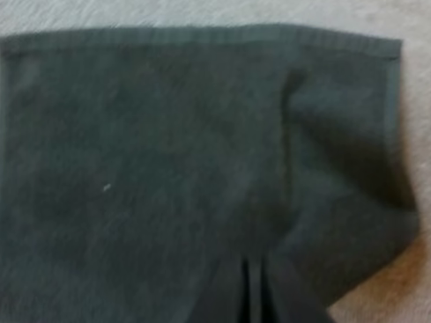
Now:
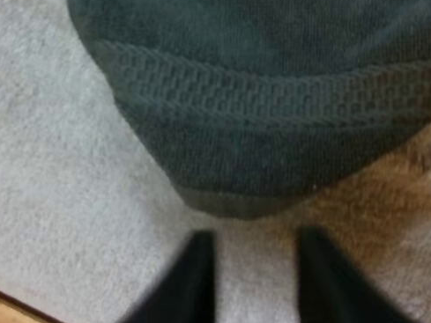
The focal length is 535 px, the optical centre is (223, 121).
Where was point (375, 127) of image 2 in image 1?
out of view
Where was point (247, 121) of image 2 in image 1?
out of view
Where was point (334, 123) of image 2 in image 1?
out of view
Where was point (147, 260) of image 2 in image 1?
out of view
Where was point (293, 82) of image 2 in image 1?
out of view
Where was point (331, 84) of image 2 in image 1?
out of view
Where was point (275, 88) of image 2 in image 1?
out of view
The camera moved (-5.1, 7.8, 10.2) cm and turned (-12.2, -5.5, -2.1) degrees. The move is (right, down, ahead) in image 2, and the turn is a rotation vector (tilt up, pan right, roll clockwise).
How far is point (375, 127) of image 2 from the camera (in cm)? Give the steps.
Match in image 1: out of view, so can't triangulate
Depth by eye: about 14.7 cm
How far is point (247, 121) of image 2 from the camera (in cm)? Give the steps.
Match in image 1: out of view, so can't triangulate
Depth by eye: about 15.5 cm
